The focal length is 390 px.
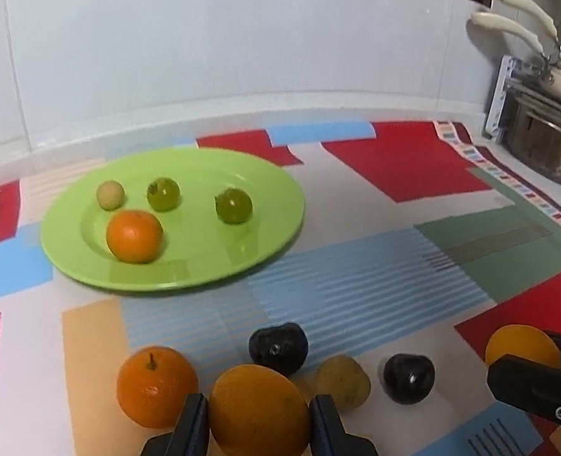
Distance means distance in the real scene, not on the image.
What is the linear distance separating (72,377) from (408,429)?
0.187 metres

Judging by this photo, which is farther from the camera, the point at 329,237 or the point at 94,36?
the point at 94,36

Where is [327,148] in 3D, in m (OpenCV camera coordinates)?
(0.058, -0.100, 0.469)

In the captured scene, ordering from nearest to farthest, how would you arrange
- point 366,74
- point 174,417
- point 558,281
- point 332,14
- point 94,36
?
1. point 174,417
2. point 558,281
3. point 94,36
4. point 332,14
5. point 366,74

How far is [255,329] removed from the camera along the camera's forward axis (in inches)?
8.78

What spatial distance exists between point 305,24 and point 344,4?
0.202 feet

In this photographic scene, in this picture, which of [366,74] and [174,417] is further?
[366,74]

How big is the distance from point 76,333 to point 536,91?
69.6cm

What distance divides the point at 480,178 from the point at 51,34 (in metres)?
0.527

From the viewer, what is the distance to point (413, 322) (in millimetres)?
237

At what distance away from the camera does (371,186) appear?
1.302ft

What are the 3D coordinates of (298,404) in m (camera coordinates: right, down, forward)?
(0.006, 0.051, 0.105)

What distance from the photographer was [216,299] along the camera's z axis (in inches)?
9.53

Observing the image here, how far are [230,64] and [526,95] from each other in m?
0.469

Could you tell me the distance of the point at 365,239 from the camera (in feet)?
1.023

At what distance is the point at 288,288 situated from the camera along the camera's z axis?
0.256m

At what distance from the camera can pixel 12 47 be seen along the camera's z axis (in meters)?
0.298

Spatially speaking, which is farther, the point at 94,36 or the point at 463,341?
the point at 94,36

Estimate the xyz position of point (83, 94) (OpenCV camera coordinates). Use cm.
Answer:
(-20.7, -15.6, 36.5)

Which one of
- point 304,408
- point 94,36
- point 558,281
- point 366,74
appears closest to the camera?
point 304,408

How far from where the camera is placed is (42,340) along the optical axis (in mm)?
201

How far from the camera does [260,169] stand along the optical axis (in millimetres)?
367

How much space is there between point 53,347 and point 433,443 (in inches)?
8.90
